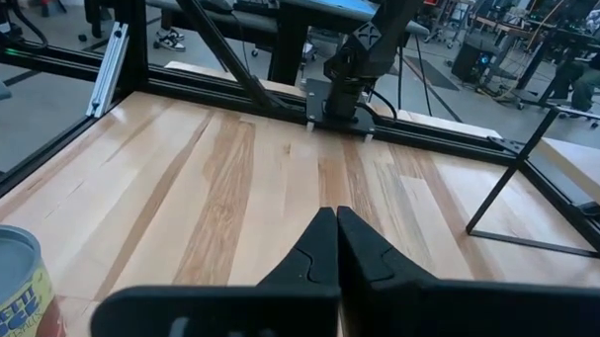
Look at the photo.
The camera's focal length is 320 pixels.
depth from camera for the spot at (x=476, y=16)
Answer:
about 4.297 metres
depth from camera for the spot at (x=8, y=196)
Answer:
about 0.314 metres
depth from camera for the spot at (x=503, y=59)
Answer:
about 4.124 metres
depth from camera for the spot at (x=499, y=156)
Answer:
about 0.617 metres
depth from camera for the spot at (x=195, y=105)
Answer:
about 0.560 metres
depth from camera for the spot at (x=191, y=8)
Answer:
about 0.479 metres
